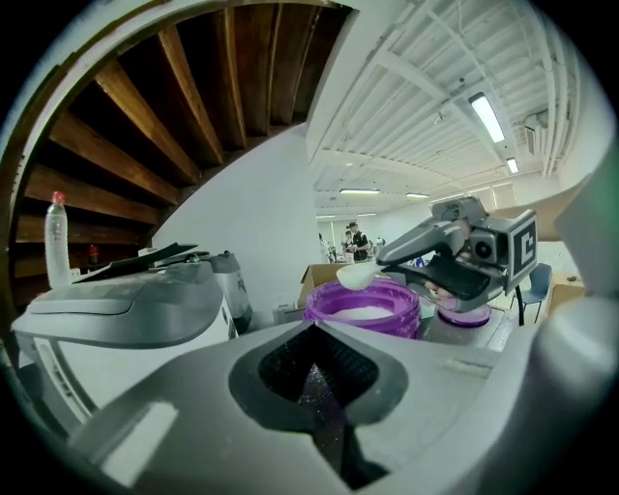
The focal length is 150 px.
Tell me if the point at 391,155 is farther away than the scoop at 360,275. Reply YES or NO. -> YES
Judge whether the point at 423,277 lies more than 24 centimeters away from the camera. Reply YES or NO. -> NO
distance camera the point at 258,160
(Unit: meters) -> 1.258 meters
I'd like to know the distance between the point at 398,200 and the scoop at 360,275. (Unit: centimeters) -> 530.6 centimeters
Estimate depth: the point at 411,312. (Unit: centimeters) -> 13.7 centimeters
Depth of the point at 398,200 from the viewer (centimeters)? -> 431.6 centimeters
